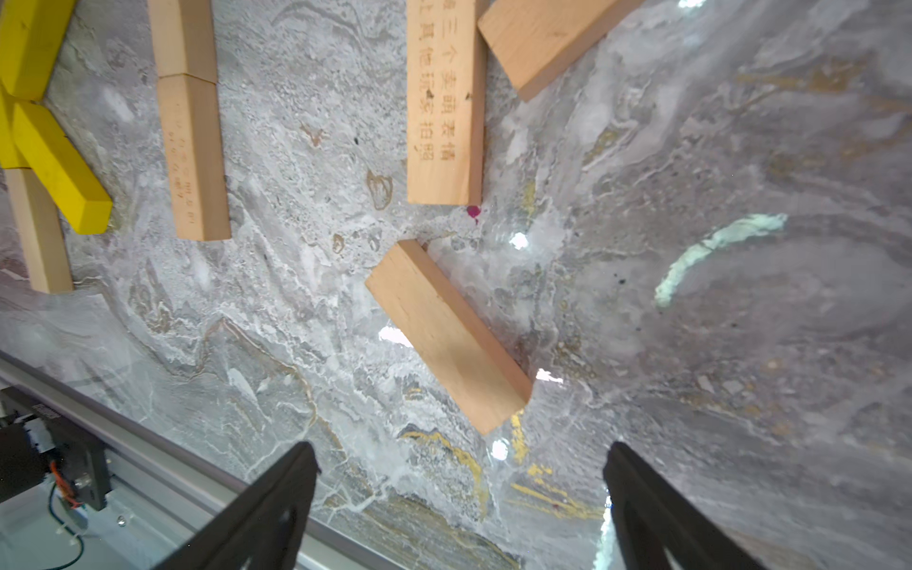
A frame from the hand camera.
How far does the TCP still need to travel forward to reach the level of the slanted wooden bar, in centimetres? Roughly is fine. Write numbers in words.
Four centimetres

With a tolerance of 2.7 centimetres, is the gripper pointed at the slanted wooden bar?
Yes

